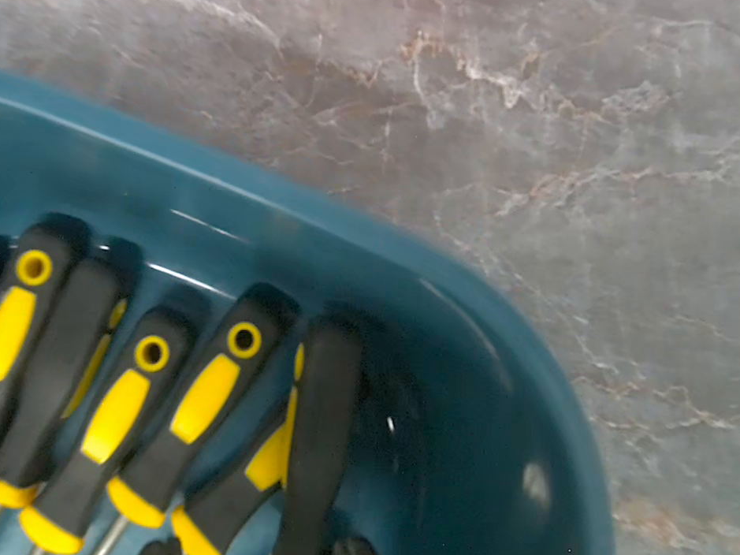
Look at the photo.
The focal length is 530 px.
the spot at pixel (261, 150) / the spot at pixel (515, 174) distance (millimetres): 78
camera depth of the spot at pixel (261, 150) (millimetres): 154
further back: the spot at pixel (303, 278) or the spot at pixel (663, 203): spot at pixel (663, 203)
